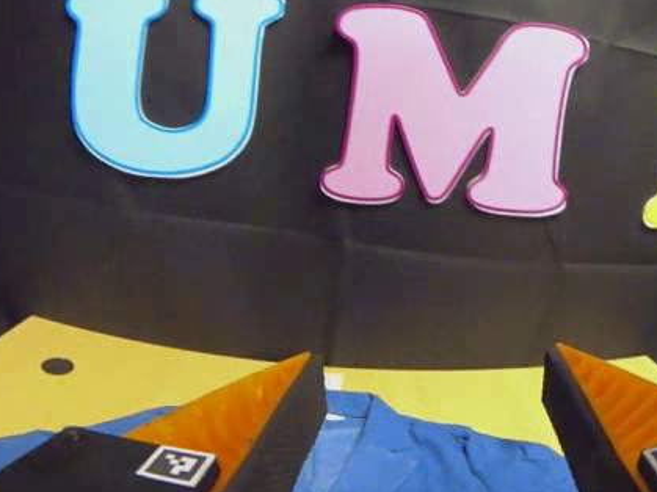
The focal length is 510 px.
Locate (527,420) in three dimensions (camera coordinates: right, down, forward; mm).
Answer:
(257, 289, 624)

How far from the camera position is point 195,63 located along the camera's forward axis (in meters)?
0.660

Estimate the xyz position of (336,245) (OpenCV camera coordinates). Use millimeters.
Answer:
(11, -1, 762)

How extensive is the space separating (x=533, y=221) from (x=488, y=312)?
0.182 metres

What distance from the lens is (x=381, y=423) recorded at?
22.75 inches

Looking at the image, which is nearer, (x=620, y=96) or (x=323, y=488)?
(x=323, y=488)

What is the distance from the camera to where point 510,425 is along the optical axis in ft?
2.015

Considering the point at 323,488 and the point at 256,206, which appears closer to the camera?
the point at 323,488

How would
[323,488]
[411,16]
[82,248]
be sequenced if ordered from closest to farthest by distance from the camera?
[323,488] < [411,16] < [82,248]

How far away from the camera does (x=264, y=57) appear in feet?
2.155

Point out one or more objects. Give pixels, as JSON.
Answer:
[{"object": "yellow table", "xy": [5, 379]}]

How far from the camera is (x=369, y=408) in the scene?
614mm

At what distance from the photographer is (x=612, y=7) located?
596 mm

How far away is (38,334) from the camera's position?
744mm

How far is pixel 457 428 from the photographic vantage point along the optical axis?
0.584 metres

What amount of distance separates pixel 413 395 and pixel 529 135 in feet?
1.542

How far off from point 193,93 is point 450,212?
426 millimetres

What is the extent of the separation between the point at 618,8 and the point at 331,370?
2.675 ft
